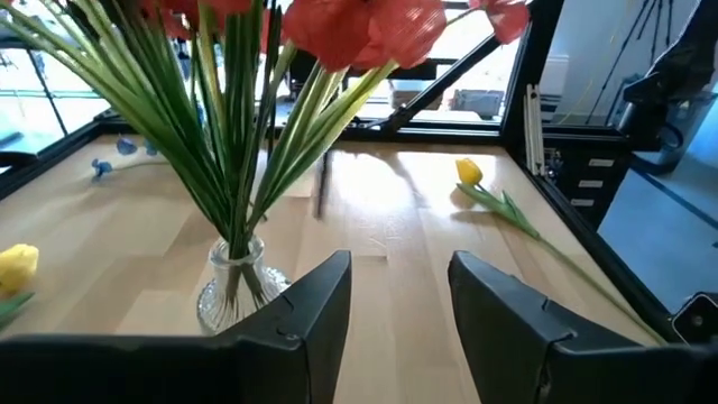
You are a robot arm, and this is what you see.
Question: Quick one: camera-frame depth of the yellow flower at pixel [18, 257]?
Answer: about 12.8 inches

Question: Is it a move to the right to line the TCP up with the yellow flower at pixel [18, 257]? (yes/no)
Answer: no

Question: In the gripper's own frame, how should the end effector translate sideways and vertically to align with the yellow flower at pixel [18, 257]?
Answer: left: 12.7 inches, then down: 3.9 inches

